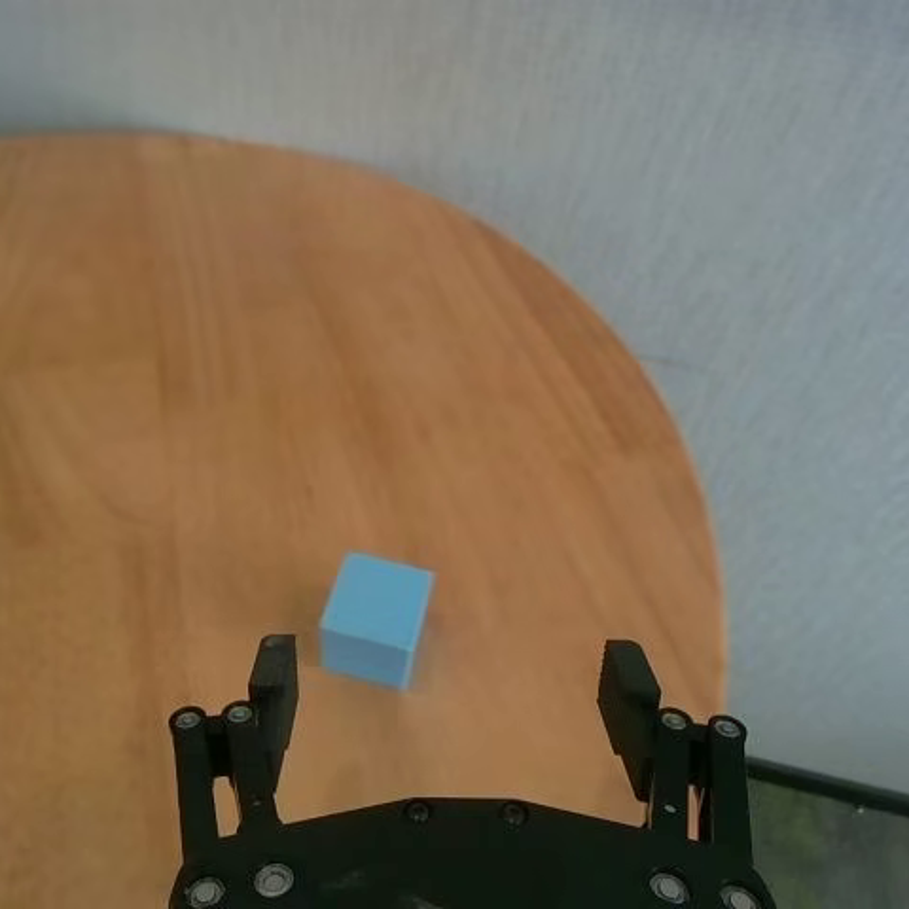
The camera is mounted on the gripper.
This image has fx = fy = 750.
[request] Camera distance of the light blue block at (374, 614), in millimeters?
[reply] I'd say 239 millimeters.
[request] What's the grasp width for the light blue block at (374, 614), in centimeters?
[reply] Best guess: 3.1 centimeters.
